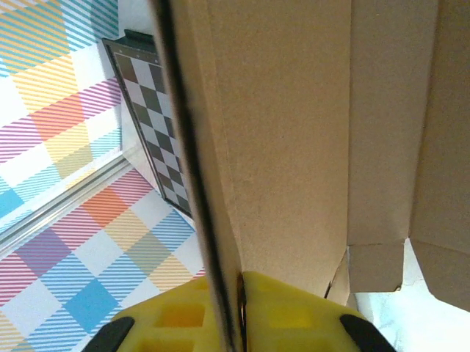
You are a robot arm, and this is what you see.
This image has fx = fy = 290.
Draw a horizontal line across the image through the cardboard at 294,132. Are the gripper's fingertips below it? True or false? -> True
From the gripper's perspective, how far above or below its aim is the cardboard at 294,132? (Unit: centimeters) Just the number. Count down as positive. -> -3.1
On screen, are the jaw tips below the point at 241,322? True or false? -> False
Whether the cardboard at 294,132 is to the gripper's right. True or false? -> True
